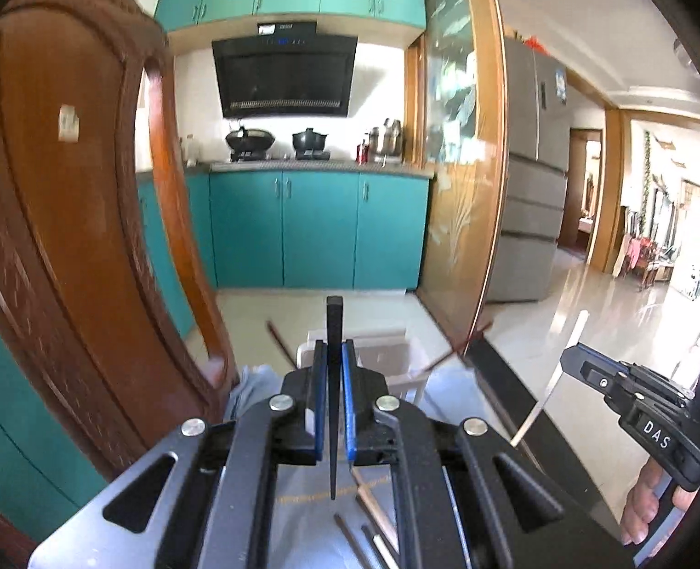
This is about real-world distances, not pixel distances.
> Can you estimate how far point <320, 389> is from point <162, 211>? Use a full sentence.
Measured in 3D, the distance from point <162, 211> to point <320, 389> is 30.6 centimetres.
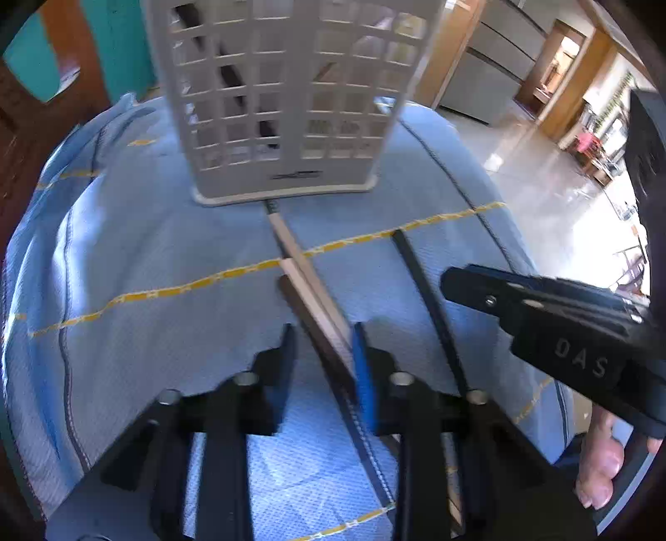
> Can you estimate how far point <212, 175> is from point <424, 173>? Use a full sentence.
Measured in 3D, the distance from point <424, 173> to point <212, 175> is 17.2 centimetres.
